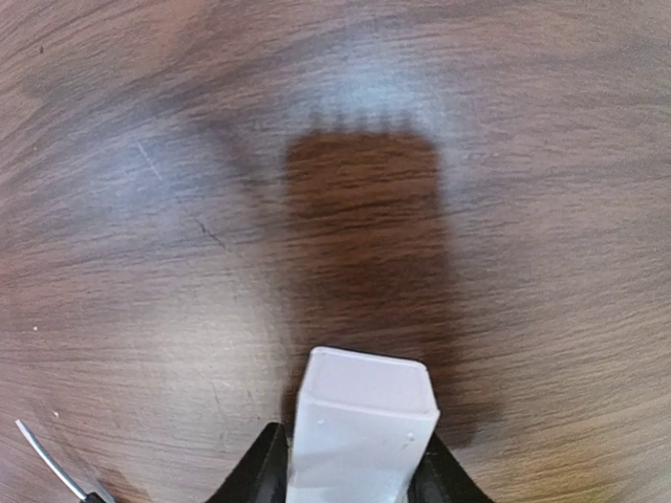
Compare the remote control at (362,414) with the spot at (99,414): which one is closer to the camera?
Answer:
remote control at (362,414)
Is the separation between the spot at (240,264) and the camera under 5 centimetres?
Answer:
no
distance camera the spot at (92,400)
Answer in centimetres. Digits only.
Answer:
10.3
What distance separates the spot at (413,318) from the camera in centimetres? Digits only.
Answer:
8.6
